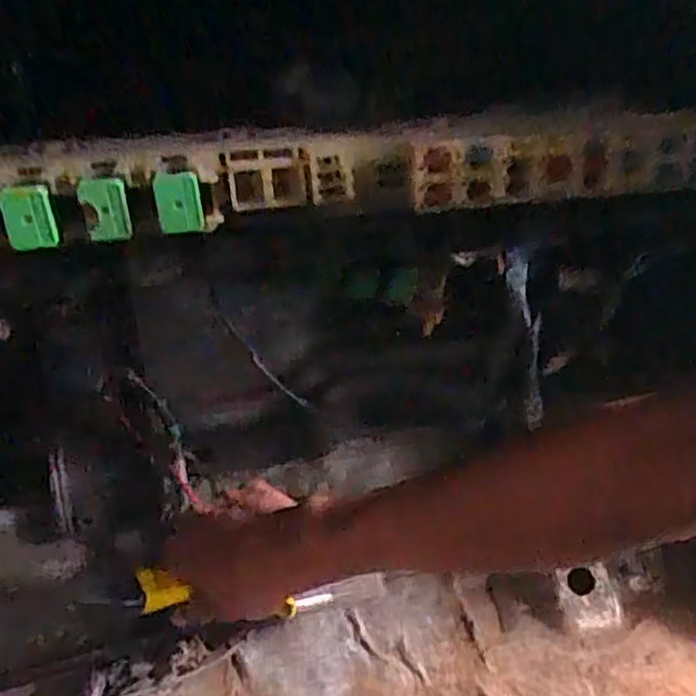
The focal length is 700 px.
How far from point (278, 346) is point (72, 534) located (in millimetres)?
240

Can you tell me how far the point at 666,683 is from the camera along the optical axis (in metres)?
0.554

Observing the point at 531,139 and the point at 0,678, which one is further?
the point at 0,678

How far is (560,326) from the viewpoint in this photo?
1.946 feet

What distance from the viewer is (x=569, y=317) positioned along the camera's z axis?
1.917 feet

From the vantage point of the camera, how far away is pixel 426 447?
644 mm

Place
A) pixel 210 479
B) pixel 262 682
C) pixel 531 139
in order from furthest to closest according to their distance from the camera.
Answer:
pixel 210 479 > pixel 262 682 > pixel 531 139

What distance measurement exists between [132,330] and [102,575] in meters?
0.211

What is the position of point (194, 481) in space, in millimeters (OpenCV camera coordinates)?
(-134, 118, 628)

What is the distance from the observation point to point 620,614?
23.57 inches

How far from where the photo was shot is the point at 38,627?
596 mm

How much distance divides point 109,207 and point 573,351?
447mm

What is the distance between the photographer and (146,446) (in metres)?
0.623

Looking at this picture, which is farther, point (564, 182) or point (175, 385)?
point (175, 385)

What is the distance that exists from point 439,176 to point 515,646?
468mm

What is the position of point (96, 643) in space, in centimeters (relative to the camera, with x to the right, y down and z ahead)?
(-20.7, 24.6, 59.3)

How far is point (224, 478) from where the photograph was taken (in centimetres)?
64.2

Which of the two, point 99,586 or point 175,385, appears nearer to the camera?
point 99,586

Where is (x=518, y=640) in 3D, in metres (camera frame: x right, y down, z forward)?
(0.149, 0.256, 0.595)

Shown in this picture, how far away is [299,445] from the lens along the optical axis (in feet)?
2.362

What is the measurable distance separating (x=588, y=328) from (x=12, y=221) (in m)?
0.462

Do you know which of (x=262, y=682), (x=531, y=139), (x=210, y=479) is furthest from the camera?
(x=210, y=479)

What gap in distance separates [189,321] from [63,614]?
0.877 ft
